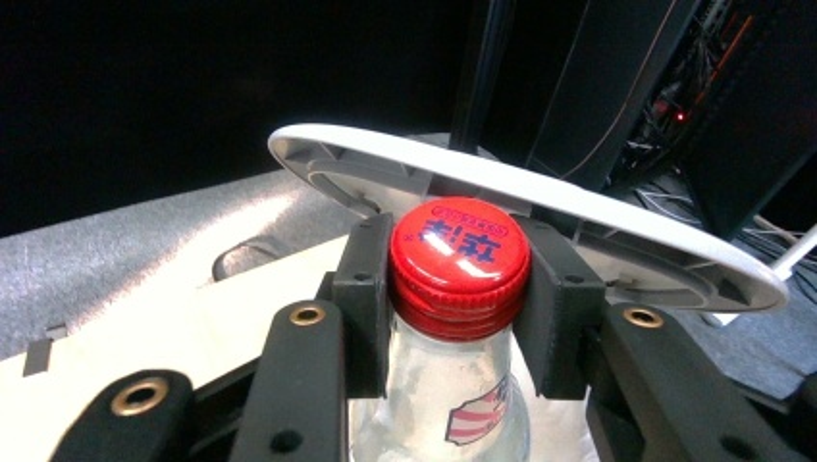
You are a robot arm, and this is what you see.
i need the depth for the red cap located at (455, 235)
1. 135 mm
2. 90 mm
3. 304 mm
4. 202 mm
2

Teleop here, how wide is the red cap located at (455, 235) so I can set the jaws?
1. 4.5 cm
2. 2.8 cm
2

